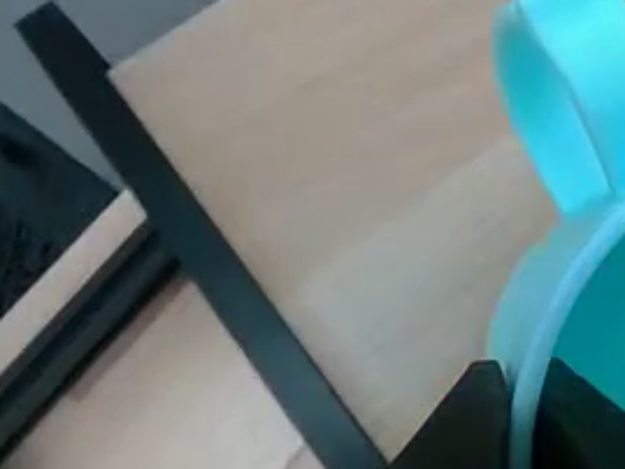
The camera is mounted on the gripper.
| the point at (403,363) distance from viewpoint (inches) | 7.3 |
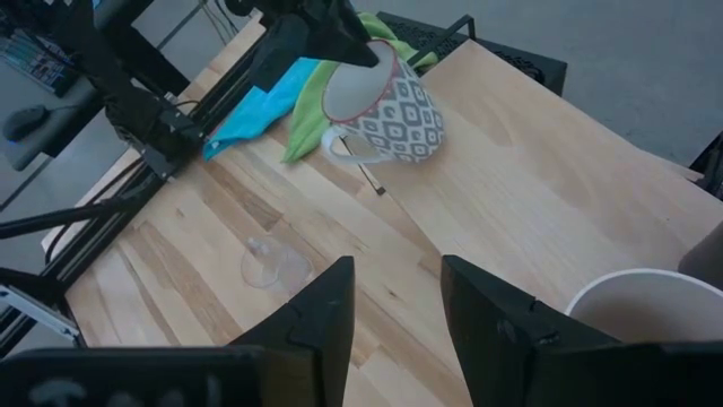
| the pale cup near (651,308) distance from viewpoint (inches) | 7.9 |
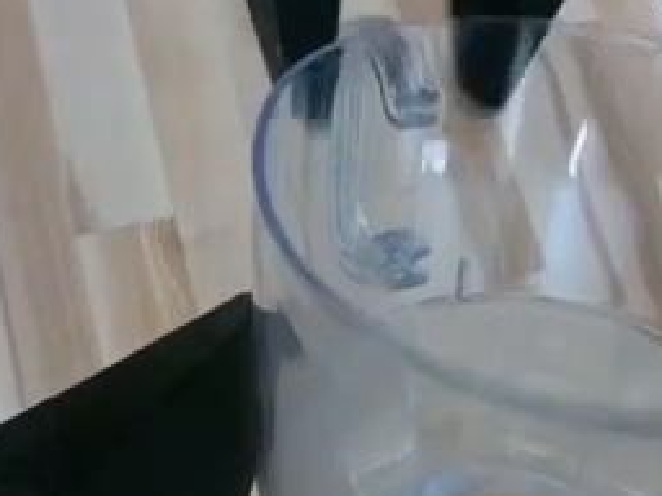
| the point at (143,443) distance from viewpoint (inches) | 2.9 |
